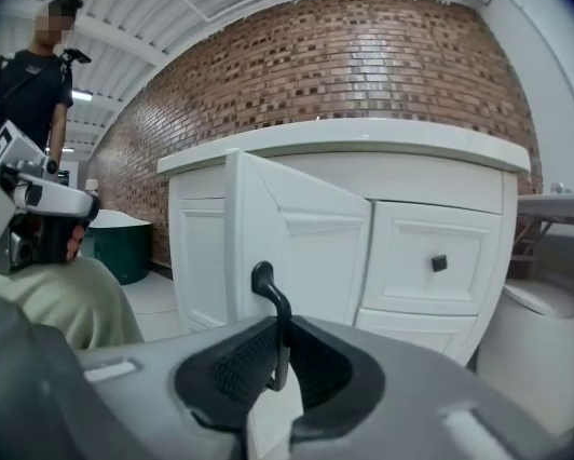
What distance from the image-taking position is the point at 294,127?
0.940ft

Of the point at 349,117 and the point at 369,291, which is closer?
the point at 369,291

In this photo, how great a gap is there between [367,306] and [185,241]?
1.805ft

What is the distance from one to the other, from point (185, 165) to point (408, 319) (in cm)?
67.6

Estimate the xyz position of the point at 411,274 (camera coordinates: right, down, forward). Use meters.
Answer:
(0.242, 0.086, 0.266)

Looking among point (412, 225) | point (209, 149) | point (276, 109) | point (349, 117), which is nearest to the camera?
point (412, 225)

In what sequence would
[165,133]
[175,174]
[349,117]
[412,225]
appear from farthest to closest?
[165,133], [349,117], [175,174], [412,225]

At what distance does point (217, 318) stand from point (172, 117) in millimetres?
1683

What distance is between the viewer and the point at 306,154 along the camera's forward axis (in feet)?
1.05

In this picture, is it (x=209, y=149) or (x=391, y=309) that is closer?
(x=391, y=309)

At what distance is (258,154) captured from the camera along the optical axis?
341 mm

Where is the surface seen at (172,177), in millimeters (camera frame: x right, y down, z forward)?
(-399, -185, 486)

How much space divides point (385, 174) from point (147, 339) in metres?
1.16

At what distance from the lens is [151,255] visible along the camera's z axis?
136.8 centimetres

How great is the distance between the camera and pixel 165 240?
124.8 cm

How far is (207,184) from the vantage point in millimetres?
426

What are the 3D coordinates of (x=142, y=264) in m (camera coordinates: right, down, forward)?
(-1.334, 0.309, 1.199)

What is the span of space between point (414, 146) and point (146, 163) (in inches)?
81.56

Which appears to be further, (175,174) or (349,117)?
(349,117)

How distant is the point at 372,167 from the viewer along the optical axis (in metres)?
0.28

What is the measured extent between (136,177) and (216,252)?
190.8 cm

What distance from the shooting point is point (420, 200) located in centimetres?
25.2

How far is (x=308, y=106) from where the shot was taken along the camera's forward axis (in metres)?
0.74
